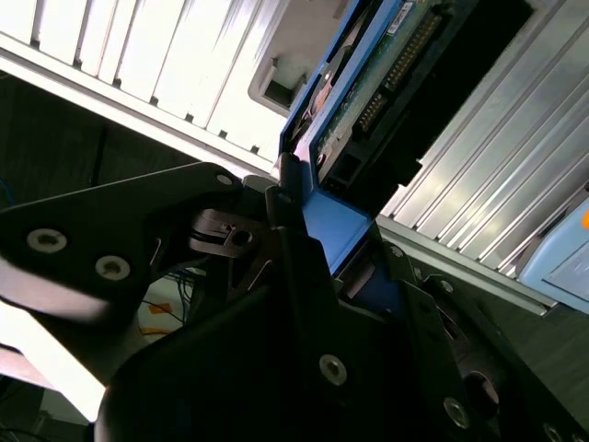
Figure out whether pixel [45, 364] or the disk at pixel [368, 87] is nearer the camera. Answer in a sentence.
In the depth comparison of the disk at pixel [368, 87] and pixel [45, 364], the closer one is pixel [45, 364].
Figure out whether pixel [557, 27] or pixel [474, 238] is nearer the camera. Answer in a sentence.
In the depth comparison of pixel [474, 238] and pixel [557, 27], the closer one is pixel [557, 27].
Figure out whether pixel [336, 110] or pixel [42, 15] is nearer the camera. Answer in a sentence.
In the depth comparison of pixel [42, 15] and pixel [336, 110], the closer one is pixel [336, 110].
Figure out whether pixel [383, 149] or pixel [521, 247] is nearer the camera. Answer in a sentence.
In the depth comparison of pixel [521, 247] and pixel [383, 149], the closer one is pixel [383, 149].
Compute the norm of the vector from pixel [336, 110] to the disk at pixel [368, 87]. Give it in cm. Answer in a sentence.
Pixel [336, 110] and the disk at pixel [368, 87] sit about 3.0 cm from each other.
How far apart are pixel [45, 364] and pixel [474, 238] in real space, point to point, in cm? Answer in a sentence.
Taking depth into account, pixel [45, 364] and pixel [474, 238] are 52.4 cm apart.
